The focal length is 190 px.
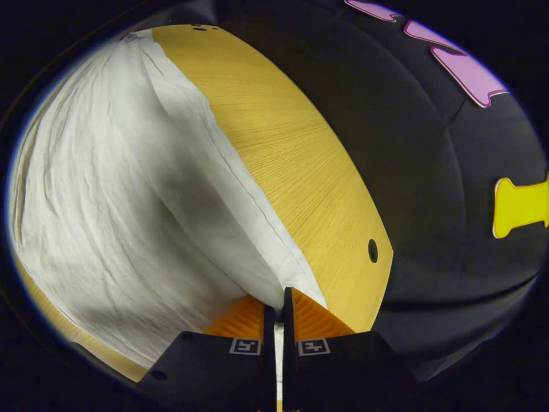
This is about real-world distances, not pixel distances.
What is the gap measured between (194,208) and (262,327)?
0.339 feet

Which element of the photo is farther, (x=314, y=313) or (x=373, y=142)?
(x=373, y=142)

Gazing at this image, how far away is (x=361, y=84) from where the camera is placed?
0.262m

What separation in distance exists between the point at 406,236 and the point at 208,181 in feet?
1.682

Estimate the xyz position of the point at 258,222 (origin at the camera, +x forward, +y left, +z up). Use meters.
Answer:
(0.162, 0.014, -0.017)

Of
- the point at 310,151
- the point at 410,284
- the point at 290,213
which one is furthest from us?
the point at 410,284

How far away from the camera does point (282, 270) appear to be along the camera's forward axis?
16.0cm

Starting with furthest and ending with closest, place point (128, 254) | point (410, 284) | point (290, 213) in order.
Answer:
point (410, 284), point (290, 213), point (128, 254)

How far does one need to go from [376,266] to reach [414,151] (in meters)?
0.292

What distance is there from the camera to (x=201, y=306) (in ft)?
0.345

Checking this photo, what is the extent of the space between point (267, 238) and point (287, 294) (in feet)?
0.197

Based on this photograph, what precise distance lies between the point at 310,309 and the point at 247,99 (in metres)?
0.294

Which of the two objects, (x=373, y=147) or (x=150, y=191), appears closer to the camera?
(x=150, y=191)

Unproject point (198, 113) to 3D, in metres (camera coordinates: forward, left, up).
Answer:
(0.150, 0.076, 0.105)

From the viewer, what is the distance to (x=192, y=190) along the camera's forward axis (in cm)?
13.1

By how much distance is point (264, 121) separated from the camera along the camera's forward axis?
9.18 inches

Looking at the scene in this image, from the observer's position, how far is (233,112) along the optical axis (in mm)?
199

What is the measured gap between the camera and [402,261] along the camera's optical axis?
0.452 meters

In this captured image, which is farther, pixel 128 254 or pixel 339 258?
pixel 339 258

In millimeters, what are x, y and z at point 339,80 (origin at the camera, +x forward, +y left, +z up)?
(289, -137, 308)

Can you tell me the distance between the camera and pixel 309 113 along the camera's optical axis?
1.153ft

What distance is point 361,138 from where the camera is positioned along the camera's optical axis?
35.3 centimetres

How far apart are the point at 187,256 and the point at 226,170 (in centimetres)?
8.9
